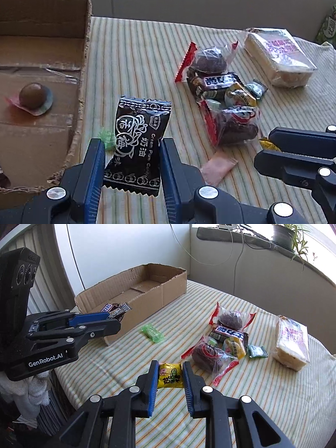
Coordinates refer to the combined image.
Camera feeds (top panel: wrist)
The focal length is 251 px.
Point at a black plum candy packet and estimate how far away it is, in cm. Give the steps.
Location: (138, 146)
Edge pixels: (130, 192), (144, 99)
Apparent size = sqrt((144 - 130)^2 + (192 - 99)^2) = 94 px
True size ≈ 4.9 cm
Distance = focal length * true size / apparent size = 251 * 4.9 / 94 = 13.1 cm
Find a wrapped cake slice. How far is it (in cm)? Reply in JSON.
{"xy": [278, 58], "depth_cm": 32.0}
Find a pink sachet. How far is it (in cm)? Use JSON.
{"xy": [217, 166], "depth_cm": 20.5}
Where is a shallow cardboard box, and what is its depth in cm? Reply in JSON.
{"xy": [39, 23], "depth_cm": 32.1}
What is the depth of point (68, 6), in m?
0.31
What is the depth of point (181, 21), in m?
0.78
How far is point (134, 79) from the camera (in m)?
0.29
